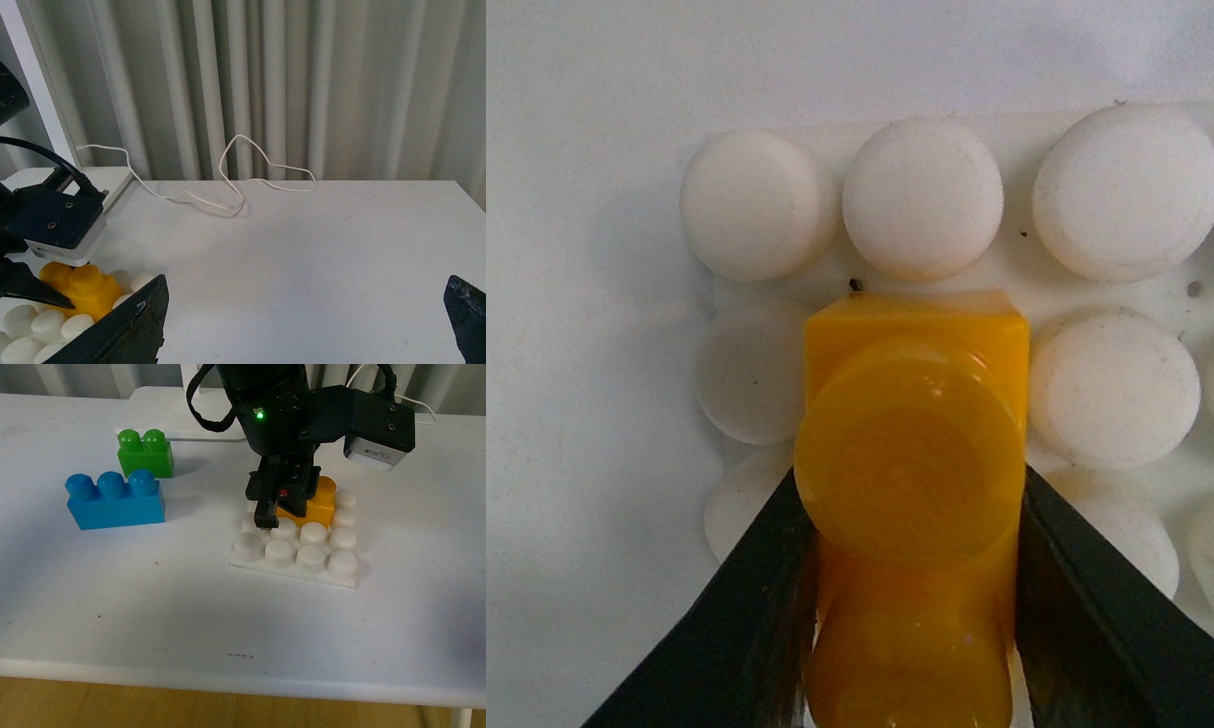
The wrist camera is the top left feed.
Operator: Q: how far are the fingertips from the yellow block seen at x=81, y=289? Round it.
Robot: The yellow block seen at x=81, y=289 is 0.26 metres away.
